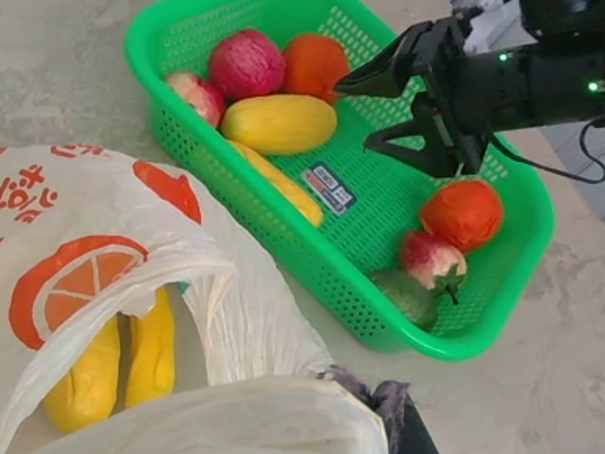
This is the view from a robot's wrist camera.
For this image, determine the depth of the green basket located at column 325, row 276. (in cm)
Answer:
48.0 centimetres.
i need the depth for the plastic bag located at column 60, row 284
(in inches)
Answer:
9.9 inches.
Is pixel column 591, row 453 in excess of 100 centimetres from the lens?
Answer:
No.
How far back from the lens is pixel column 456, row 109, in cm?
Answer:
41.2 centimetres.
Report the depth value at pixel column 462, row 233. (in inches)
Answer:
22.1 inches.
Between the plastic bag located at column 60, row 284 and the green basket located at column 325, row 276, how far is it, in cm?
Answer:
25.6 centimetres.
